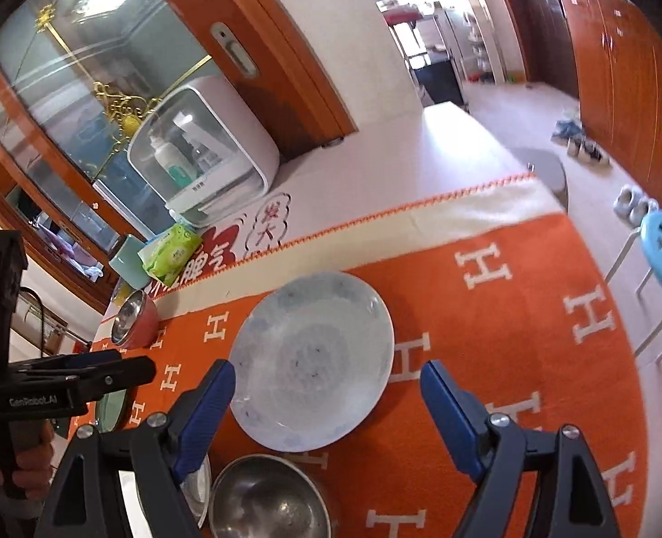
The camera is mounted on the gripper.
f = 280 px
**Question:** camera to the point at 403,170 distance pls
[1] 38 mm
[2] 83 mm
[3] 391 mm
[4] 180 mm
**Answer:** [3]

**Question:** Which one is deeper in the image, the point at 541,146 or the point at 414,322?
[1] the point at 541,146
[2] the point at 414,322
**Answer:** [1]

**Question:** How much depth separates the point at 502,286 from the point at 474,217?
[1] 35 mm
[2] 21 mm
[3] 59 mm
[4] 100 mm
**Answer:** [3]

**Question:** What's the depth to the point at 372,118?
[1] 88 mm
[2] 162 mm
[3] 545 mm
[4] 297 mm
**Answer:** [3]

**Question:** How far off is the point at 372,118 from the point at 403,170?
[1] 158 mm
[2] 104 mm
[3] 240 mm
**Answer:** [3]

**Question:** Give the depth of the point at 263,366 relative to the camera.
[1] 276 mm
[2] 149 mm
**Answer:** [1]

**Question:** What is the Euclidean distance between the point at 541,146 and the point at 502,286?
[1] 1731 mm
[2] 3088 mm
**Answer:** [1]

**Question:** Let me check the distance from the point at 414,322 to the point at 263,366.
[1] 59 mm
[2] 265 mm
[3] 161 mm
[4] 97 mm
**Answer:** [3]

